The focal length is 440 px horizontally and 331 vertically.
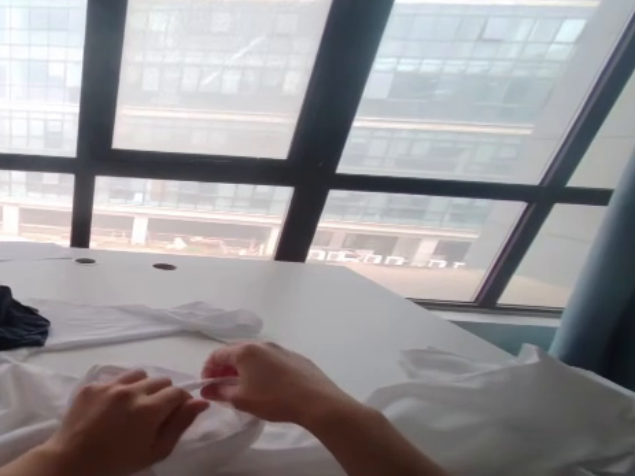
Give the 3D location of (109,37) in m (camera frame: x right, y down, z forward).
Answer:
(-0.602, -0.847, 1.323)

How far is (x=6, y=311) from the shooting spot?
545 mm

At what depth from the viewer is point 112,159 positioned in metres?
1.423

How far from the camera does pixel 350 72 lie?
5.493 feet

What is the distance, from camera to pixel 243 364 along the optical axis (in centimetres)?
37.5

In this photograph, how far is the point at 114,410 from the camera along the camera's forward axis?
0.285 metres

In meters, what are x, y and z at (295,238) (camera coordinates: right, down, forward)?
(-0.079, 0.000, 1.825)

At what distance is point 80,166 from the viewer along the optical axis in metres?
1.395

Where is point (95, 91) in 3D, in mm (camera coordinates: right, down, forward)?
(-668, -655, 1346)

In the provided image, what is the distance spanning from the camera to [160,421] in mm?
300

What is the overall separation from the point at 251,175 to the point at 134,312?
1.069 metres

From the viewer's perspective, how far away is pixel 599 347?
7.172ft

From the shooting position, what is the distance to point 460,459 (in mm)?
493
